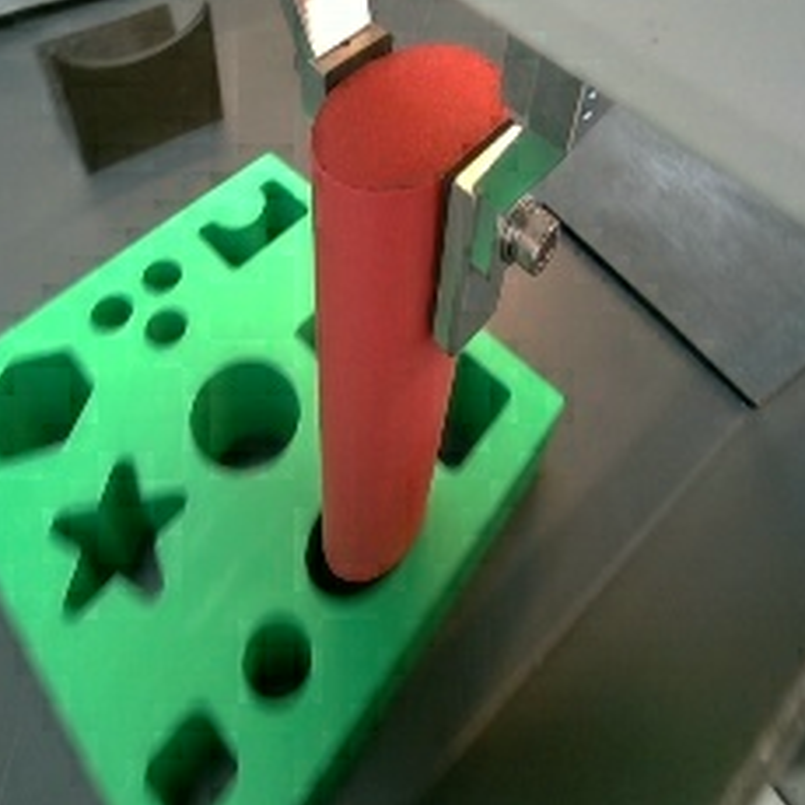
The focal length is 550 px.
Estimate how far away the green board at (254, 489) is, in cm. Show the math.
Physical span ≈ 22.8 cm
Opposite edges: (102, 270), (390, 683)
Span in pixels = sqrt((390 - 102)^2 + (683 - 270)^2) = 504 px
Distance = focal length * physical span / span in pixels = 550 * 22.8 / 504 = 24.9 cm
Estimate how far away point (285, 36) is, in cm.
55.9
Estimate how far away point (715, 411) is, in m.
0.342
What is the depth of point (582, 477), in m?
0.315
